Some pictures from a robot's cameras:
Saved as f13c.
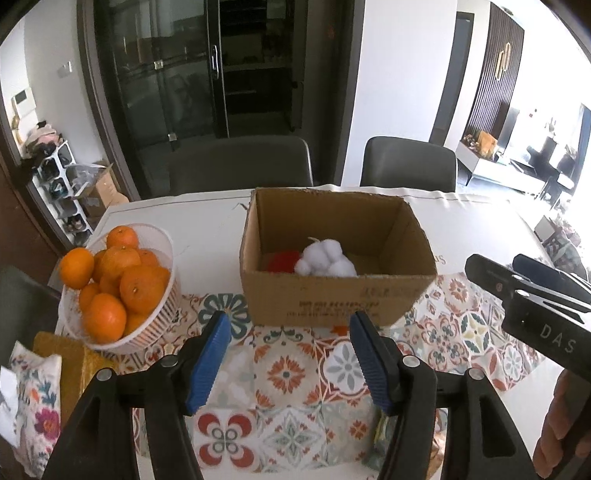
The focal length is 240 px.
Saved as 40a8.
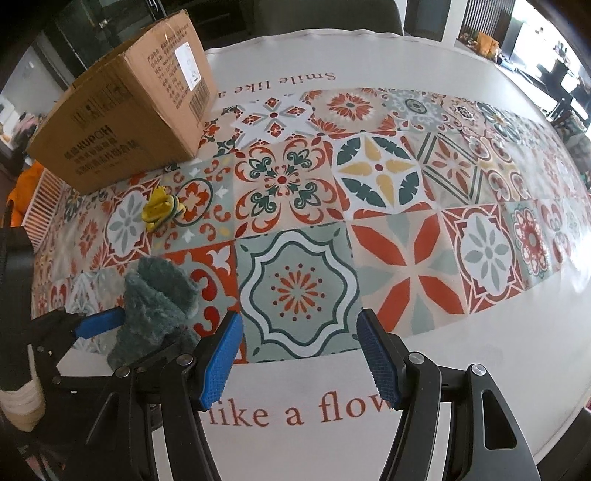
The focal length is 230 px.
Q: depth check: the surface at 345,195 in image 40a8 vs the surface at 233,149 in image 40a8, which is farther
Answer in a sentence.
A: Comparing the surface at 233,149 in image 40a8 and the surface at 345,195 in image 40a8, the more distant object is the surface at 233,149 in image 40a8.
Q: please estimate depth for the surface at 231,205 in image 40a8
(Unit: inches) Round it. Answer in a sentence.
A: The range from the camera to the surface at 231,205 in image 40a8 is 8in.
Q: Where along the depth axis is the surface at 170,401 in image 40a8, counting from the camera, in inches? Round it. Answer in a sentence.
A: The estimated depth of the surface at 170,401 in image 40a8 from the camera is 2in.
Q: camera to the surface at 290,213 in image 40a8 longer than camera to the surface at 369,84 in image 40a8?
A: no
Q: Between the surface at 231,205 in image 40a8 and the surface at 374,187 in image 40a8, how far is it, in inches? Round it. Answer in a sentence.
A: The estimated distance from the surface at 231,205 in image 40a8 to the surface at 374,187 in image 40a8 is 5in.
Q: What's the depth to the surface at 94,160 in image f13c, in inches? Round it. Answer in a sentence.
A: Relative to the camera, the surface at 94,160 in image f13c sits at a depth of 44in.
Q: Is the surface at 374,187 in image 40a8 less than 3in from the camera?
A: no
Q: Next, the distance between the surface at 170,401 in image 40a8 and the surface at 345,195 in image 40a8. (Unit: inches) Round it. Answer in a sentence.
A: The distance from the surface at 170,401 in image 40a8 to the surface at 345,195 in image 40a8 is 7in.
